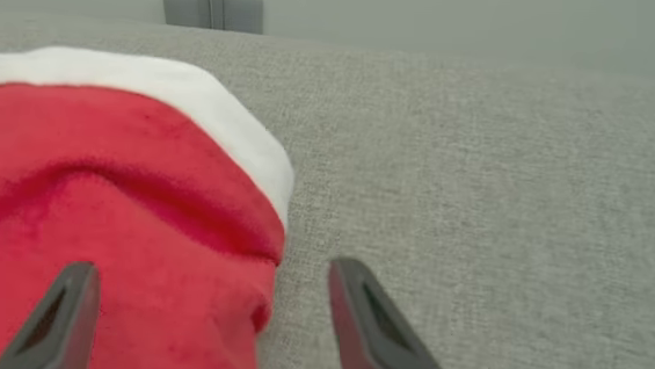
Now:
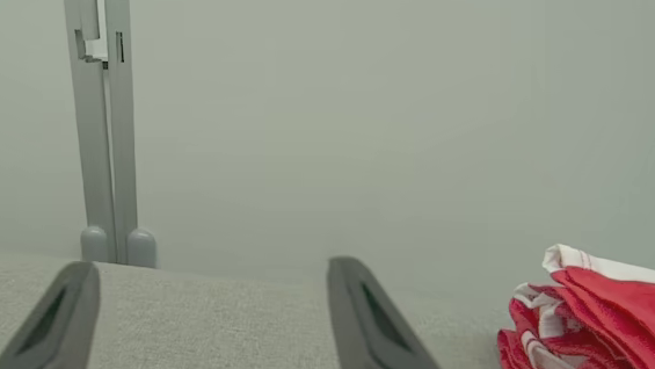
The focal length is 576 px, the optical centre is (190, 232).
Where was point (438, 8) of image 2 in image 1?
out of view
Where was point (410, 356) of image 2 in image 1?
on the gripper
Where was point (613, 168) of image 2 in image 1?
out of view
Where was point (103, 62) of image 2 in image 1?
out of view
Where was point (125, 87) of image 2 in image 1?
out of view
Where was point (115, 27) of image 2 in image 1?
out of view
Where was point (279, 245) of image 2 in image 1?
out of view
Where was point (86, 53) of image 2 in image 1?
out of view
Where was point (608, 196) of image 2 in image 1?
out of view
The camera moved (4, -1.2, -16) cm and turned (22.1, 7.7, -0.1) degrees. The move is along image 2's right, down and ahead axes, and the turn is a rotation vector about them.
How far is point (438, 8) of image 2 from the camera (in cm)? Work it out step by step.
Match in image 1: out of view, so can't triangulate
Estimated depth ≈ 60.4 cm
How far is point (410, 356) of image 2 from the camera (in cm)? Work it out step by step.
Match in image 1: it moves with the camera, so can't triangulate
Estimated depth ≈ 8.3 cm
